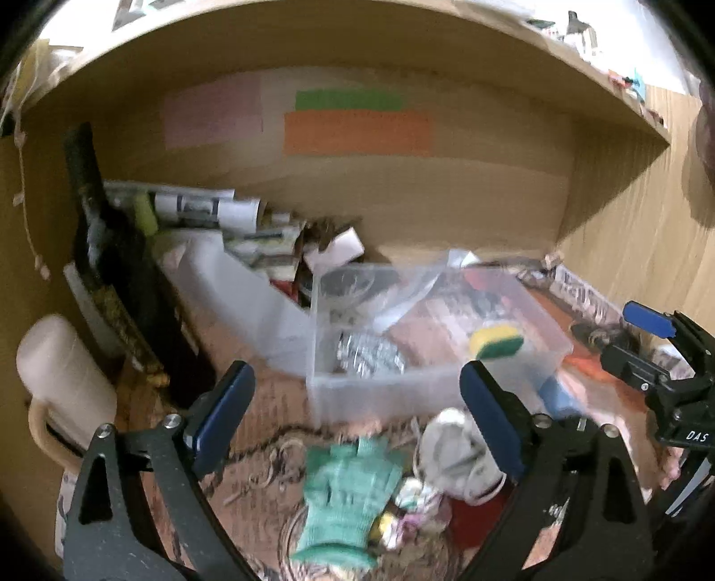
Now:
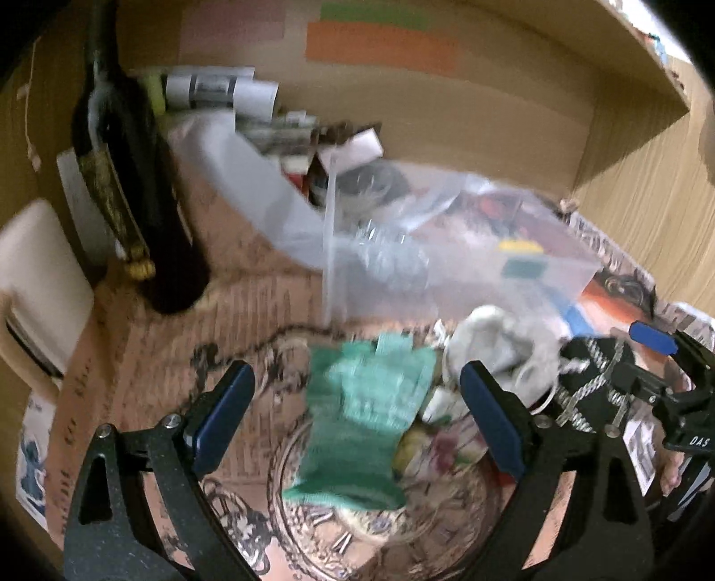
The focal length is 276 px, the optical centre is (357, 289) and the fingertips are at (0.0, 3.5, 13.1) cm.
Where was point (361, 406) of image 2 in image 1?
[344, 498]
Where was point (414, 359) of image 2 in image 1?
[384, 464]
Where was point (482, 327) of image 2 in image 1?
[448, 426]
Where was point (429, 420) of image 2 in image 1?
[400, 504]
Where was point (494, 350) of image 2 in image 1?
[458, 443]
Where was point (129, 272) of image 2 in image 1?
[146, 378]
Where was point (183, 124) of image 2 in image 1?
[176, 247]
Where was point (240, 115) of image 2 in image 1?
[226, 231]
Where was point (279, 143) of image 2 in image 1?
[265, 257]
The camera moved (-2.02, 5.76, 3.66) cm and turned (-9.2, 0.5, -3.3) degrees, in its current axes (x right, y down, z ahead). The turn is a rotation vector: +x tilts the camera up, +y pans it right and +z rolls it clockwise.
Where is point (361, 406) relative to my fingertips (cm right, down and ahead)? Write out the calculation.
Match in image 1: (344, 498)
Lens distortion: too large to triangulate
Estimated depth ≈ 13.4 cm
Right of the camera ≈ 0.2 cm
Down from the camera ≈ 6.1 cm
From the fingertips = (right, down, depth) - fingertips = (0.2, 6.1, 13.4) - (0.0, 3.5, 13.1) = (0.2, 2.6, 0.3) cm
Between the fingers? no
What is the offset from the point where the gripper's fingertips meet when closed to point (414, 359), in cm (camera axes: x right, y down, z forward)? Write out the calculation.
Match in image 1: (384, 464)
Lens distortion: too large to triangulate
Estimated depth ≈ 15.8 cm
Right of the camera ≈ 3.4 cm
Down from the camera ≈ 4.2 cm
From the fingertips = (right, down, depth) - fingertips = (3.4, 4.2, 15.8) - (0.0, 3.5, 13.1) = (3.4, 0.7, 2.7) cm
Between the fingers? no
